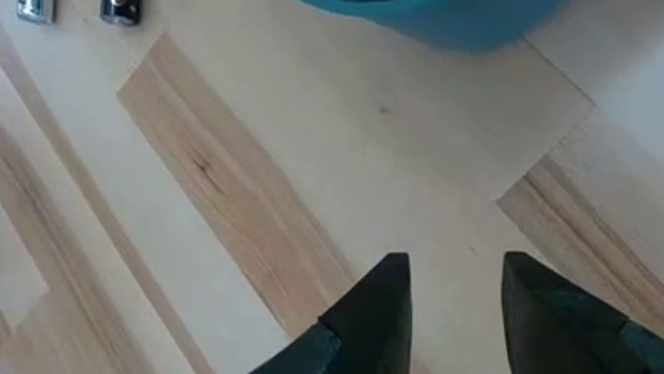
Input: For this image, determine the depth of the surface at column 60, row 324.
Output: 26.3 cm
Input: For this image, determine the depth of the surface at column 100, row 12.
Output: 24.5 cm
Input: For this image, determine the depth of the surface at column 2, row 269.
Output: 28.5 cm
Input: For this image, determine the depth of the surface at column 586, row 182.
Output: 15.7 cm
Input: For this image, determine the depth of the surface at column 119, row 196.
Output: 25.0 cm
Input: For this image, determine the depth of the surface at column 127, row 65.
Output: 25.2 cm
